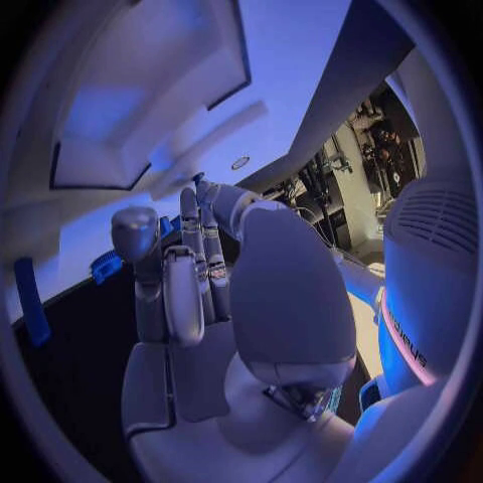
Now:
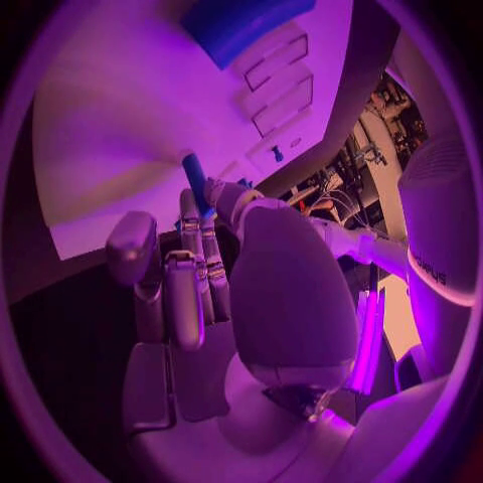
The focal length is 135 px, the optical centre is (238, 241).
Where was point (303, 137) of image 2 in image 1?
[256, 153]
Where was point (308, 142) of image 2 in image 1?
[265, 158]
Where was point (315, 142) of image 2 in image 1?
[277, 157]
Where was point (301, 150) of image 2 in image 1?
[255, 168]
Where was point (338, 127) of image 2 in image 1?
[311, 138]
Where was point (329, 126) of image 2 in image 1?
[299, 137]
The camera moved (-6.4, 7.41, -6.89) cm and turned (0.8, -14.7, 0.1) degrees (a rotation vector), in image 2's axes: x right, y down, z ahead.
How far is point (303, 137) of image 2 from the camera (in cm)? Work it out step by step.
Same point in image 1: (256, 153)
Lens distortion: too large to triangulate
Estimated depth ≈ 21.1 cm
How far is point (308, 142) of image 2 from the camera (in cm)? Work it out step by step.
Same point in image 1: (265, 158)
Lens distortion: too large to triangulate
Estimated depth ≈ 24.0 cm
